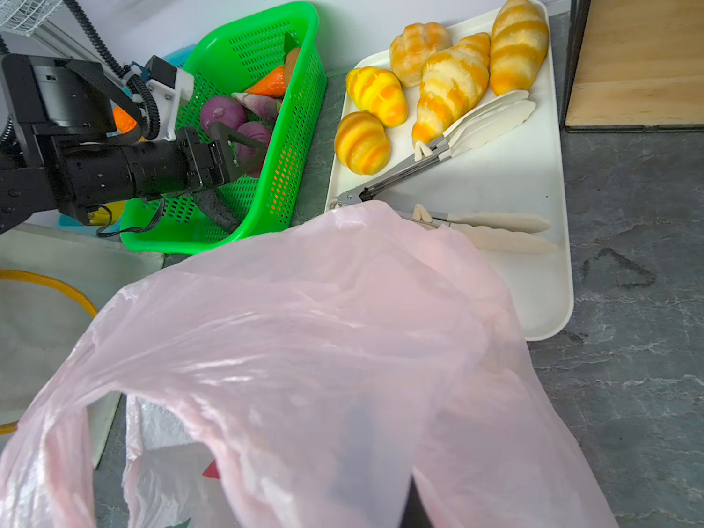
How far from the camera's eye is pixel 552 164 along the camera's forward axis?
29.3 centimetres

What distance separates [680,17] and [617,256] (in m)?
0.226

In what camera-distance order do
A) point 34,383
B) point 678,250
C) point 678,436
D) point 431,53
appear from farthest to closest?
point 34,383, point 431,53, point 678,250, point 678,436

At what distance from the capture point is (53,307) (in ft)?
1.463

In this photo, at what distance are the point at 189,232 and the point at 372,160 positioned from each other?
0.333 m

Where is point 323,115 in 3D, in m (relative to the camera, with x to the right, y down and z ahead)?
(-0.043, -0.221, 0.494)

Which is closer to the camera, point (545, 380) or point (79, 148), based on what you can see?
point (545, 380)

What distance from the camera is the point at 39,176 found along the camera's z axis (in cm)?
27.9

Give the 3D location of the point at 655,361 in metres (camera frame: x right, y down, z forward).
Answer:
(0.225, 0.068, 0.223)

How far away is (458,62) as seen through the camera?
334 mm

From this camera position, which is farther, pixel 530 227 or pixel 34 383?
pixel 34 383

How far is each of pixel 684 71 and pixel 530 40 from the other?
13.5 centimetres

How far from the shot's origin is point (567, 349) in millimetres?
251

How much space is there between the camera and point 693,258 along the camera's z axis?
227 mm

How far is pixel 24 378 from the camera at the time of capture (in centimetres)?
41.6

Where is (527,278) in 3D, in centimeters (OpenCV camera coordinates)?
(16.0, 1.2, 27.7)

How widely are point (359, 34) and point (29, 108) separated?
0.404 meters

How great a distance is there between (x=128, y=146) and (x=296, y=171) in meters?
0.187

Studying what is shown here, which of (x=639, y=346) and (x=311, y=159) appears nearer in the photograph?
(x=639, y=346)

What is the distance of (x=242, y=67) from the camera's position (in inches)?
22.26

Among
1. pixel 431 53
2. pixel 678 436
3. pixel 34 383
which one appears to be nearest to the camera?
pixel 678 436

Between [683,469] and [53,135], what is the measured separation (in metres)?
0.540

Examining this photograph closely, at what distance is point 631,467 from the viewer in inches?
8.47
